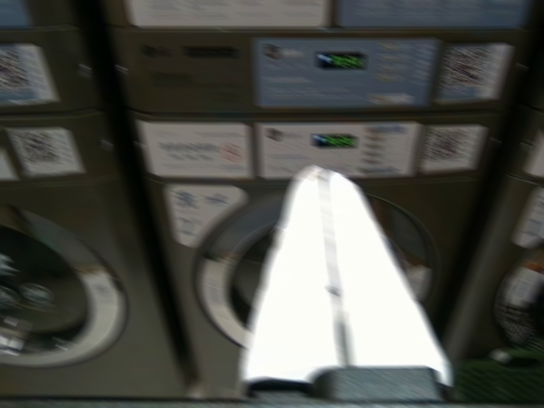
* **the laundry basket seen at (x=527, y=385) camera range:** 98 centimeters
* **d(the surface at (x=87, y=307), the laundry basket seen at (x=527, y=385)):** 118 centimeters
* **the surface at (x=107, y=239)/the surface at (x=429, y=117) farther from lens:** the surface at (x=107, y=239)
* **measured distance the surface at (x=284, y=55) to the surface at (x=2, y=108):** 47 centimeters
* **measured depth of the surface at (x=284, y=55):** 57 centimeters
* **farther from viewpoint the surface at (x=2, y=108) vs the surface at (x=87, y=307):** the surface at (x=87, y=307)
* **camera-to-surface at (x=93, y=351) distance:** 100 centimeters
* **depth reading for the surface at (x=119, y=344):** 100 centimeters
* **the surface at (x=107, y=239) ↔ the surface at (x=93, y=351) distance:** 39 centimeters
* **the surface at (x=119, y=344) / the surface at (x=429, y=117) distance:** 93 centimeters
